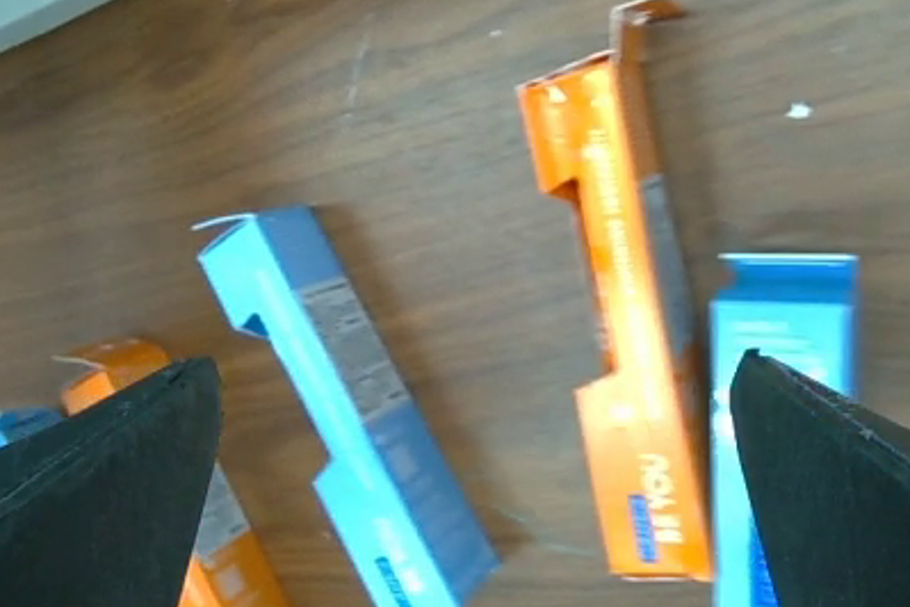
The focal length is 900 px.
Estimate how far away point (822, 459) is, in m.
0.110
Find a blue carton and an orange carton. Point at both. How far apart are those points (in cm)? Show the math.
Blue carton: pixel (404, 521), depth ≈ 31.5 cm
Orange carton: pixel (587, 122), depth ≈ 26.2 cm
Gap across the image ≈ 14.4 cm
Depth gap = 31.5 − 26.2 = 5.3 cm
Total distance = √(gap across the image² + depth gap²) = √(14.4² + 5.3²) = 15.3 cm
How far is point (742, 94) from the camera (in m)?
0.278
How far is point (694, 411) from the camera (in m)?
0.272
